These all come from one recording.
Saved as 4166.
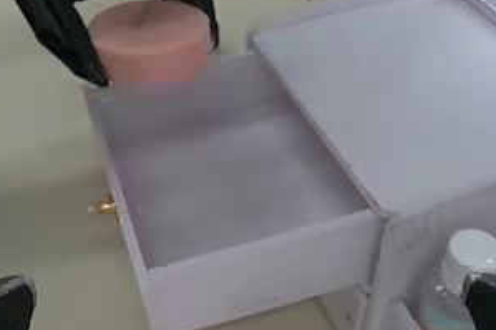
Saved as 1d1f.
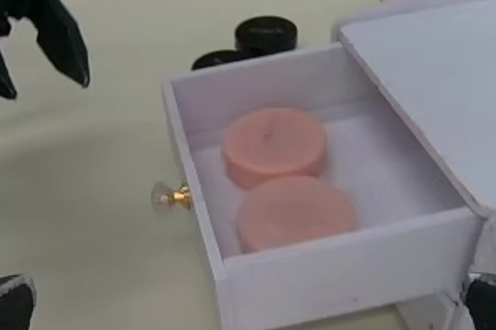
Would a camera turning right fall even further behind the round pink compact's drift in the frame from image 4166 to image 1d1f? no
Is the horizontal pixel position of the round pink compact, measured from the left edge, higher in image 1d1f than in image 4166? yes
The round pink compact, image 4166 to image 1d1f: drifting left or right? right
